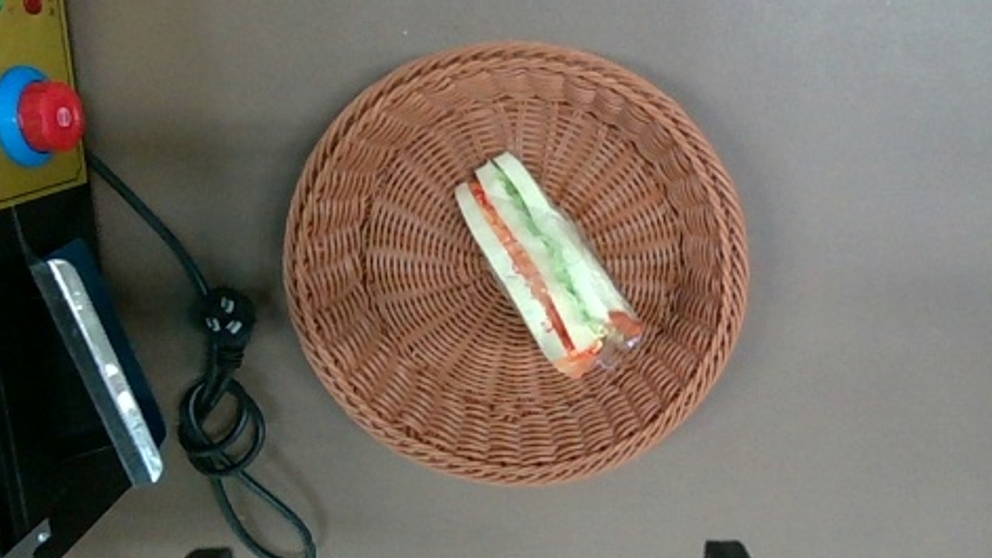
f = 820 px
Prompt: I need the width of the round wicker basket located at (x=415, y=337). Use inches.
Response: The round wicker basket located at (x=415, y=337) is approximately 11.4 in in width.

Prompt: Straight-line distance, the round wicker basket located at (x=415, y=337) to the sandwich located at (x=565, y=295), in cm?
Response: Straight-line distance, the round wicker basket located at (x=415, y=337) to the sandwich located at (x=565, y=295): 15.6 cm.

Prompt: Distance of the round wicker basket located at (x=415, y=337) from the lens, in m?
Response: The depth of the round wicker basket located at (x=415, y=337) is 0.570 m.

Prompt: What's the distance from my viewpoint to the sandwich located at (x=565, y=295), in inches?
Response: The camera sees the sandwich located at (x=565, y=295) at a depth of 18.2 in.

